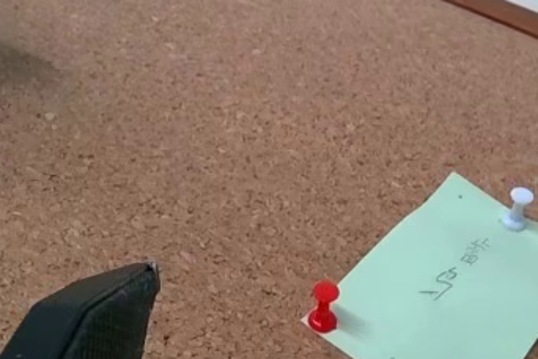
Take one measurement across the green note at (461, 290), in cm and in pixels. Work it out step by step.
Actual size ≈ 4.9 cm
Edge pixels: (386, 235), (534, 343)
Apparent size = √((534 - 386)² + (343 - 235)²) = 183 px
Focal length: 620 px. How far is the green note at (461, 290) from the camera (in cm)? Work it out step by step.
Distance = focal length × actual size / apparent size = 620 × 4.9 / 183 = 16.6 cm
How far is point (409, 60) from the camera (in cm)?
24.9
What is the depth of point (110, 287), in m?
0.086
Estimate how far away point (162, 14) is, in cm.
27.0
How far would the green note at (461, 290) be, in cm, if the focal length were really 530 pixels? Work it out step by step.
Distance = focal length × actual size / apparent size = 530 × 4.9 / 183 = 14.2 cm
